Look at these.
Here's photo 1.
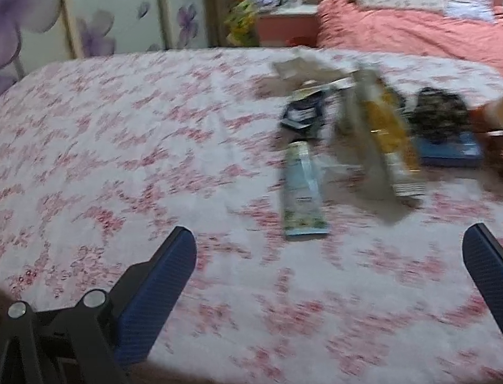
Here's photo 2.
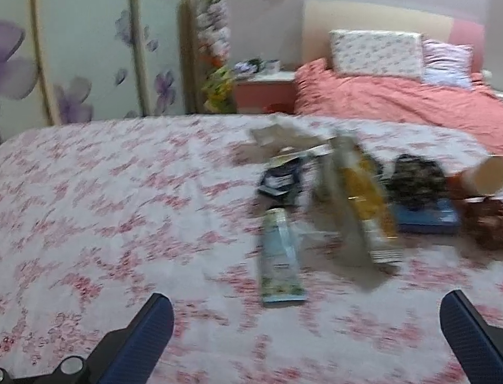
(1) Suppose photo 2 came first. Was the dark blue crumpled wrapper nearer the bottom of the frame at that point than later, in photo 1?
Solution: Yes
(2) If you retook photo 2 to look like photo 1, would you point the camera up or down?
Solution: Down
